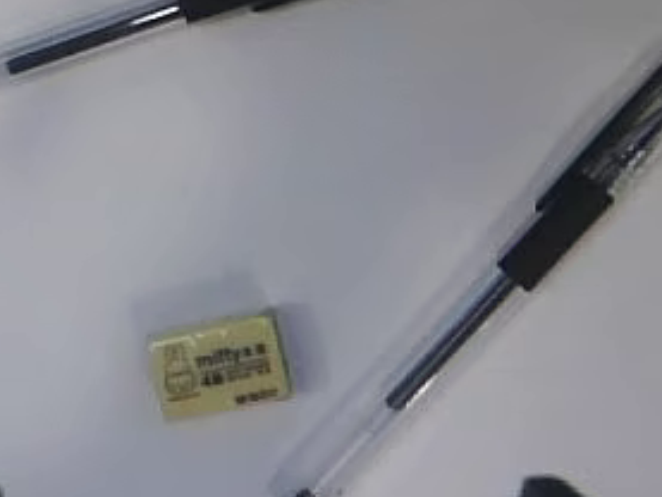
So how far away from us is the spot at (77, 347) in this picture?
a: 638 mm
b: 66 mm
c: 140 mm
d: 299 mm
d
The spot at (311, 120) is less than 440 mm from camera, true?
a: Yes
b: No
a
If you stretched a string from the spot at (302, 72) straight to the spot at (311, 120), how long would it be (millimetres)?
12 mm
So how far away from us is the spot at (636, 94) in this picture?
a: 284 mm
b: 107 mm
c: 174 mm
a
